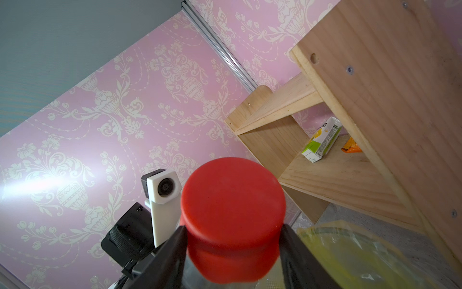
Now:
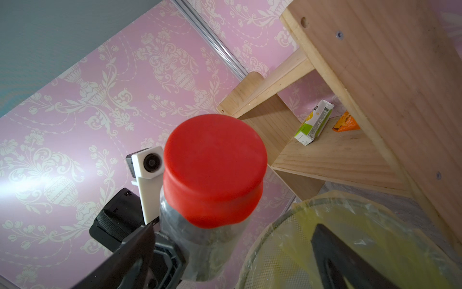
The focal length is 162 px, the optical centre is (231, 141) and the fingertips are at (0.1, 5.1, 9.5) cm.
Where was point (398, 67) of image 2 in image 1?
[410, 100]
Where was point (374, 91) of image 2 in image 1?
[385, 125]
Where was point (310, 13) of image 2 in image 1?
[320, 49]
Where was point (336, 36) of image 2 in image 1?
[346, 71]
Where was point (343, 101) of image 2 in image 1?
[351, 134]
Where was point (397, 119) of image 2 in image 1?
[409, 154]
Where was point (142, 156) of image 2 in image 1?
[157, 181]
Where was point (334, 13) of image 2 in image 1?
[344, 48]
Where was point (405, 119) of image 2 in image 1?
[417, 154]
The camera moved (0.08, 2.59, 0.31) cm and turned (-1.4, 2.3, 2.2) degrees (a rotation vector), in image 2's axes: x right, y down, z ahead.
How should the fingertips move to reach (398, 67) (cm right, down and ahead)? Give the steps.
In image 1: (410, 100)
Lens distortion: small, but non-square pixels can throw off triangulation
Depth by eye ≈ 19.8 cm
Right of the camera ≈ 20.5 cm
Down from the camera ≈ -8.5 cm
From the fingertips = (right, down, depth) − fingertips = (20.5, -8.5, 19.8) − (0.1, 5.1, 9.5) = (20.4, -13.6, 10.3) cm
Between the fingers? no
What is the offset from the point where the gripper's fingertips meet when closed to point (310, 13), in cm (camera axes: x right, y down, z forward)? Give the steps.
In image 1: (320, 49)
Lens distortion: small
With the camera's turn undone = (320, 49) rotated by (1.4, -2.3, -2.2) degrees = (309, 42)
Disparity in y = 42 − 13 = 29 px
Pixels from centre = 42 − 141 = -99 px
Depth = (focal length × move down − pixels from centre × move ahead) ÷ disparity = (162 × 2.59 − (-99) × 0.31) ÷ 29 = (419.58 − (-30.69)) ÷ 29 = 450.27 ÷ 29 = 15.5 cm
Right of the camera ≈ 7.6 cm
Down from the camera ≈ -11.4 cm
From the fingertips = (right, down, depth) − fingertips = (7.6, -11.4, 15.5) − (0.1, 5.1, 9.5) = (7.5, -16.5, 6.0) cm
Between the fingers? no
